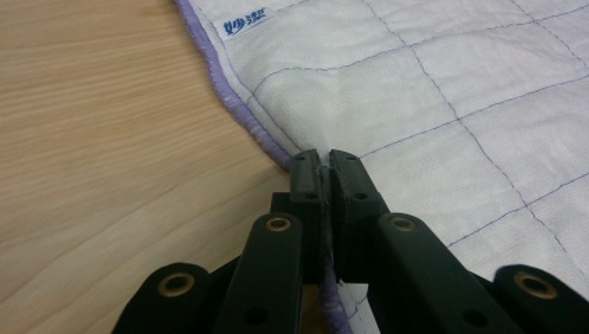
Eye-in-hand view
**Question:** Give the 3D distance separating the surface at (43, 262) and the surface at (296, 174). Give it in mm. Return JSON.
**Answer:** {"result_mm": 82}

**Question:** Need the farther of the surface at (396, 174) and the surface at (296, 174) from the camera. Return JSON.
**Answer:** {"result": "surface at (396, 174)"}

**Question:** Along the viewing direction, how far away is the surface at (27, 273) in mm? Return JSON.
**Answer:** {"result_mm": 89}

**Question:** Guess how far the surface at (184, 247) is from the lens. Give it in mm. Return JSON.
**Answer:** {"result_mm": 98}

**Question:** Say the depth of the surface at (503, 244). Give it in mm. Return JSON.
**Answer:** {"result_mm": 113}

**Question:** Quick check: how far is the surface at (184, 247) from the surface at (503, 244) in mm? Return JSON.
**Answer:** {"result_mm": 117}

